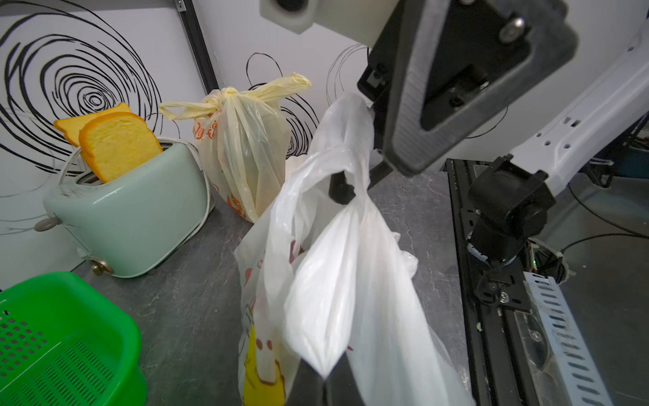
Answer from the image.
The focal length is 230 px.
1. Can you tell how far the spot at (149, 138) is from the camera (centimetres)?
40.6 centimetres.
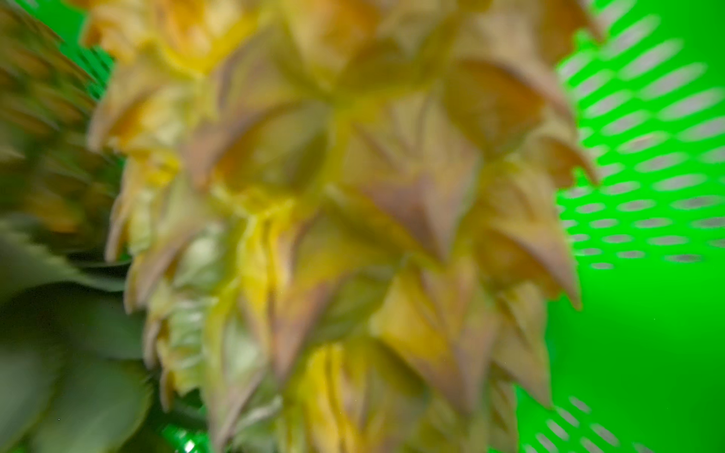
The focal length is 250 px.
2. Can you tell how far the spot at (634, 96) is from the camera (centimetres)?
7.3 centimetres.
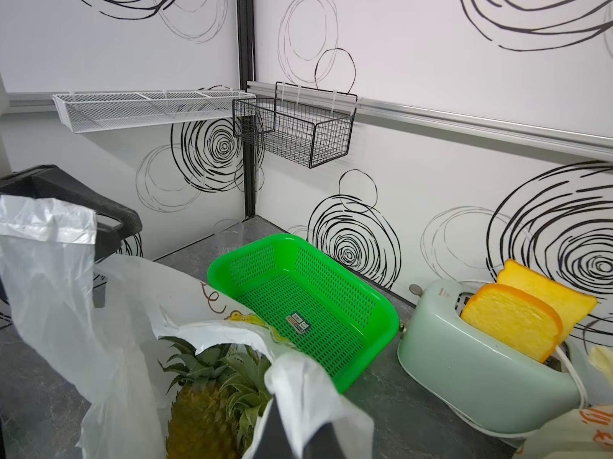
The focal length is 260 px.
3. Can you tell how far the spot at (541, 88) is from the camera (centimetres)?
43.3 centimetres.
